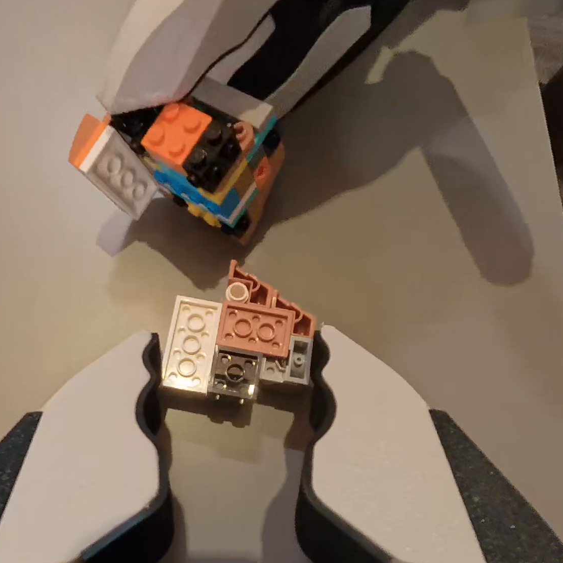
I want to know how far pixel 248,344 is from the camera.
13.3 cm
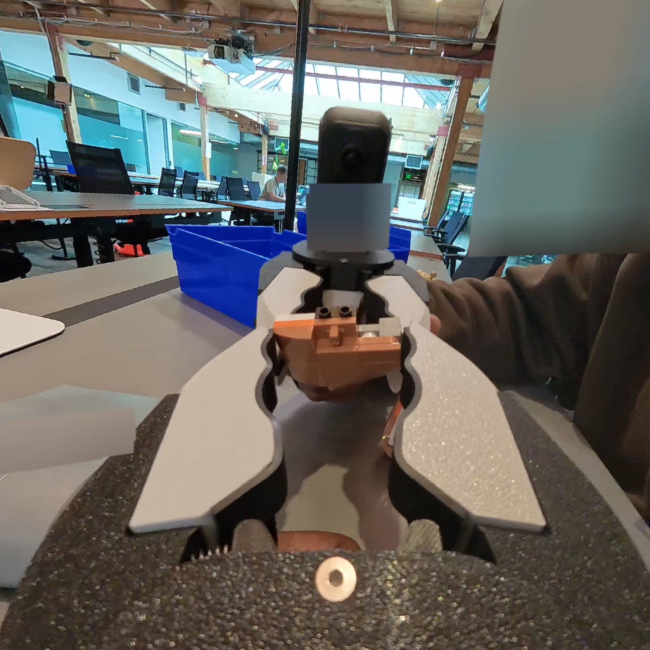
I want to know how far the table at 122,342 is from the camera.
38.0 cm
